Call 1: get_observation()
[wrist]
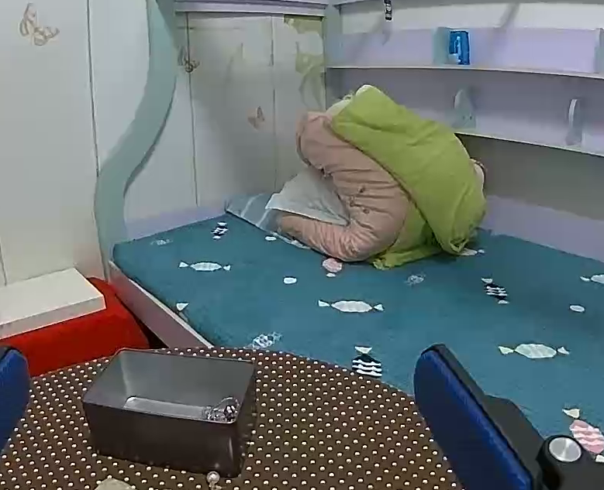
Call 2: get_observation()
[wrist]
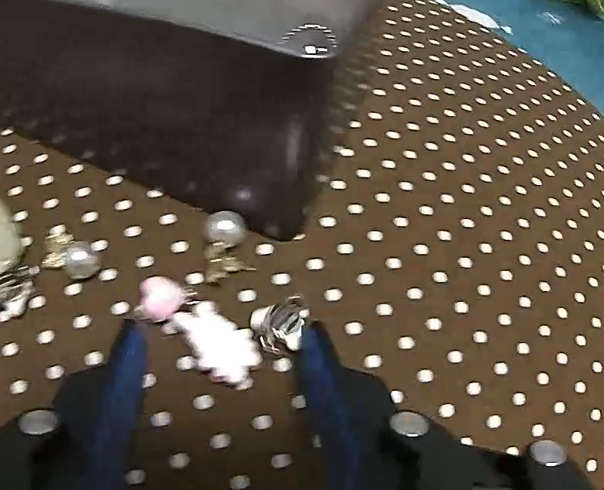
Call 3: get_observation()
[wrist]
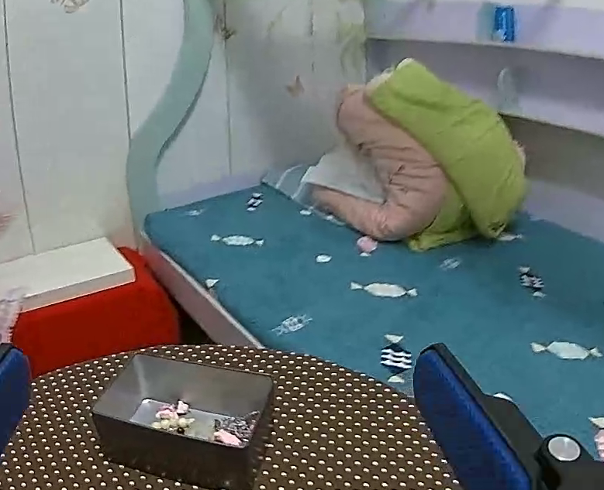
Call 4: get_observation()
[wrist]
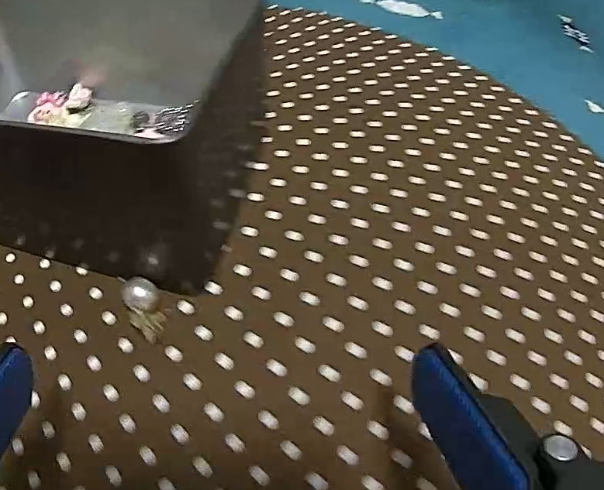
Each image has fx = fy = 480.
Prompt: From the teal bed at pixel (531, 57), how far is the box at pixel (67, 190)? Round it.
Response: about 93 cm

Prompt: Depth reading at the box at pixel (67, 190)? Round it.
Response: about 13 cm

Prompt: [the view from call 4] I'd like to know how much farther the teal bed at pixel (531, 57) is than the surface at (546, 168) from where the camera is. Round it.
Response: about 60 cm

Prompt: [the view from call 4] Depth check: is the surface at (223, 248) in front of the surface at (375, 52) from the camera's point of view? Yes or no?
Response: yes

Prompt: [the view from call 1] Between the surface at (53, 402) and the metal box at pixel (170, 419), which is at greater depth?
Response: the surface at (53, 402)

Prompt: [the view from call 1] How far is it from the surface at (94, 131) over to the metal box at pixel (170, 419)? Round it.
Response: about 143 cm

